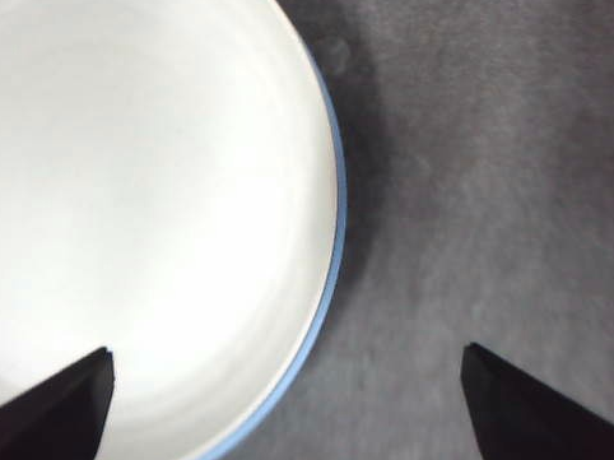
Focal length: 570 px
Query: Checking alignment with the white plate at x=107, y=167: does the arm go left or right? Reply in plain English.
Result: The white plate at x=107, y=167 lies to the gripper's left.
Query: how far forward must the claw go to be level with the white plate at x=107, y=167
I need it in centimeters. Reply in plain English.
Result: Moving straight along its axis, the tool tip reaches the level of the white plate at x=107, y=167 after 11.9 centimetres.
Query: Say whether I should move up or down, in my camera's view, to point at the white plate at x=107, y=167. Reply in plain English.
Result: In the gripper's camera frame, the direction toward the white plate at x=107, y=167 is up.
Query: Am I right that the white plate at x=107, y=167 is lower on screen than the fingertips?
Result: No.
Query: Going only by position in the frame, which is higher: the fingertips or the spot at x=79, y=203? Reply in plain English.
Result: In the frame, the spot at x=79, y=203 appears higher than the fingertips.
